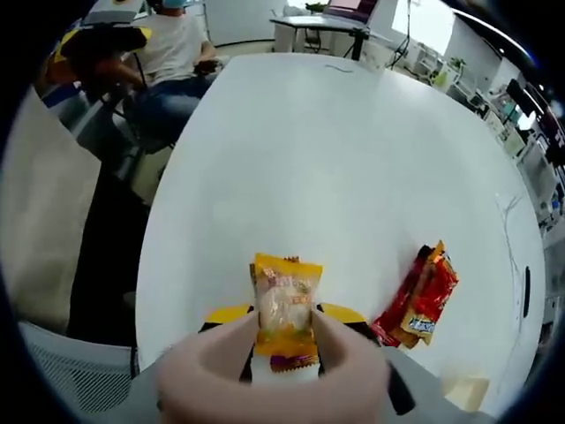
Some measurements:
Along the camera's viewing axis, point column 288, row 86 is 10.4 inches out.
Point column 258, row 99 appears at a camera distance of 9.6 inches.
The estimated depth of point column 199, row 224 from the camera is 6.3 inches.
